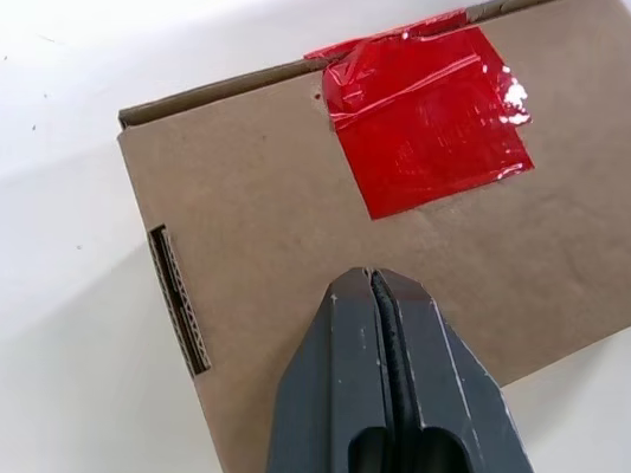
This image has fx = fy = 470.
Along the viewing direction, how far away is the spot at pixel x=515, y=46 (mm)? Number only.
123

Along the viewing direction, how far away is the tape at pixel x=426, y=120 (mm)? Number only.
116

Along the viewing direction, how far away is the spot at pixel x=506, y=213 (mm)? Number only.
108

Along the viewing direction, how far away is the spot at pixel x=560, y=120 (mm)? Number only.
116

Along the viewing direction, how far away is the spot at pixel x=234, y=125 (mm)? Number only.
114

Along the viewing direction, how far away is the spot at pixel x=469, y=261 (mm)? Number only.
104

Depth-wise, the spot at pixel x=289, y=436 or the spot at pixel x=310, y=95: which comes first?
spot at pixel x=289, y=436

